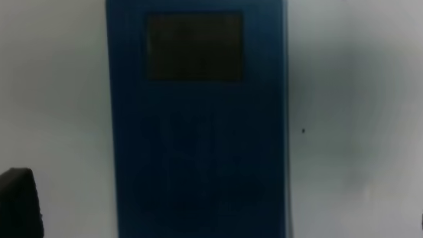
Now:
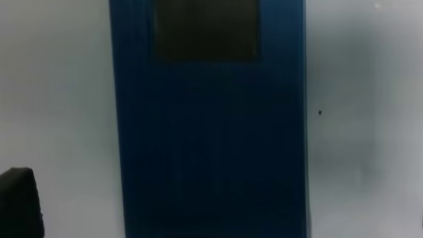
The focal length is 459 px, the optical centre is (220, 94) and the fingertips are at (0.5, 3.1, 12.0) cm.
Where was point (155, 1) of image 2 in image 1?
[148, 25]
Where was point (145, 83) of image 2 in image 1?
[137, 99]
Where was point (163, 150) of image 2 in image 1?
[152, 161]
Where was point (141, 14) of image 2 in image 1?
[135, 36]
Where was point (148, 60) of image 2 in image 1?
[140, 78]
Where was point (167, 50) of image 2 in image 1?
[157, 69]
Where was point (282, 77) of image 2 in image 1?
[262, 95]
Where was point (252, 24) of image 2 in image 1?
[236, 48]
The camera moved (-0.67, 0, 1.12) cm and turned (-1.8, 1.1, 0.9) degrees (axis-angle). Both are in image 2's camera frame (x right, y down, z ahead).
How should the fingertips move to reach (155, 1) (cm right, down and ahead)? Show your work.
In image 1: (148, 25)
Lens distortion: small
With the camera's turn undone = (148, 25) rotated by (1.8, -1.1, -0.9) degrees = (137, 11)
Shift in x = 137 - 155 = -18 px
Pixels from centre = 137 - 220 = -83 px
Depth = (focal length · move right - pixels from centre · move ahead) / shift = (459 · (-0.67) - (-83) · 1.12) / (-18) = (-307.53 - (-92.96)) / (-18) = -214.57 / (-18) = 11.9 cm
Right of the camera = (x - centre x) · depth / focal length = (155 - 220) · 11.9 / 459 = -1.7 cm
Down from the camera = (y - centre y) · depth / focal length = (1 - 94) · 11.9 / 459 = -2.4 cm
From the fingertips = (right, down, depth) - fingertips = (-1.7, -2.4, 11.9) - (0.5, 3.1, 12.0) = (-2.2, -5.5, -0.1) cm
Would closing now pinch that exact spot? no
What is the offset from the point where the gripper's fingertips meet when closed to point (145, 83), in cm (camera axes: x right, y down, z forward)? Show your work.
In image 1: (137, 99)
Lens distortion: small
With the camera's turn undone = (137, 99) rotated by (1.8, -1.1, -0.9) degrees = (128, 86)
Shift in x = 128 - 145 = -17 px
Pixels from centre = 128 - 220 = -92 px
Depth = (focal length · move right - pixels from centre · move ahead) / shift = (459 · (-0.67) - (-92) · 1.12) / (-17) = (-307.53 - (-103.04)) / (-17) = -204.49 / (-17) = 12.0 cm
Right of the camera = (x - centre x) · depth / focal length = (145 - 220) · 12.0 / 459 = -2.0 cm
Down from the camera = (y - centre y) · depth / focal length = (83 - 94) · 12.0 / 459 = -0.3 cm
From the fingertips = (right, down, depth) - fingertips = (-2.0, -0.3, 12.0) - (0.5, 3.1, 12.0) = (-2.5, -3.4, 0.0) cm
Would closing now pinch that exact spot? no
